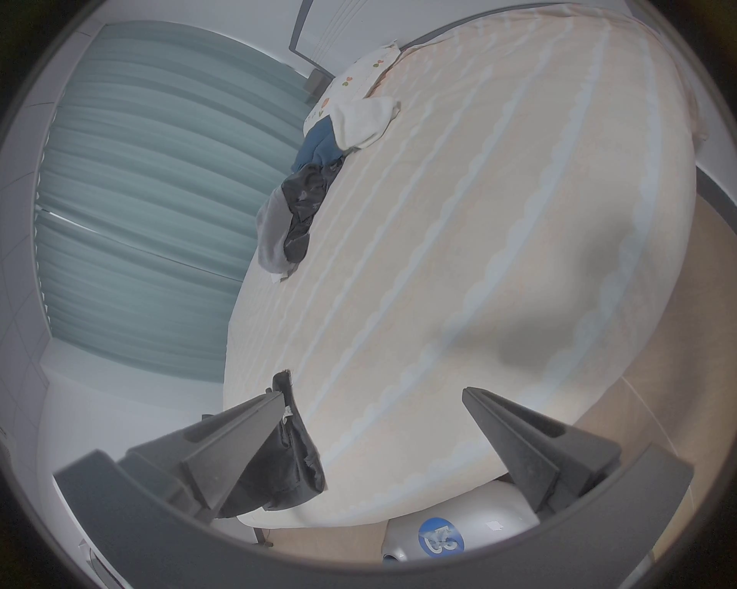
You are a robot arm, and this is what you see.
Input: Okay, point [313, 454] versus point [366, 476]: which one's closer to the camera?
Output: point [366, 476]
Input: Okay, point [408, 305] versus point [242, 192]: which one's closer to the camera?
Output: point [408, 305]
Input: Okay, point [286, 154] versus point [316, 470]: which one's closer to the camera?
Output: point [316, 470]
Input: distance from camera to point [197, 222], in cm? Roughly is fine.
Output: about 118 cm
